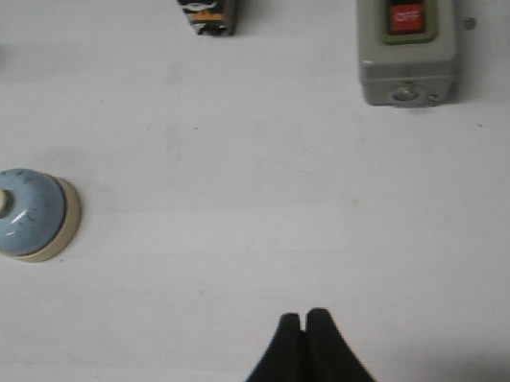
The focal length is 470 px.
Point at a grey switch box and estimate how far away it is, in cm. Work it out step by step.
Position in the image: (408, 48)
Opposite edges: (358, 53), (458, 53)
Apparent size = 458 − 358 = 100 px
Actual size ≈ 5.7 cm
Distance from the camera = focal length × actual size ÷ apparent size = 470 × 5.7 ÷ 100 = 26.8 cm
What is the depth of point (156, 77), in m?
0.357
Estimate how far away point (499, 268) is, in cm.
28.5
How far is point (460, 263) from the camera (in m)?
0.289
